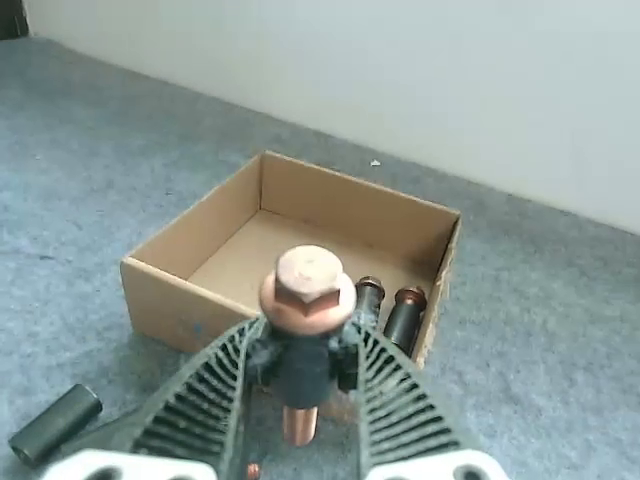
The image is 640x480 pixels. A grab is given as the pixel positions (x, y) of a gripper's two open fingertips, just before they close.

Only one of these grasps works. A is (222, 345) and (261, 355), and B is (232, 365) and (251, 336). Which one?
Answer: B

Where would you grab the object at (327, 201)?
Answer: [[408, 310], [453, 326]]

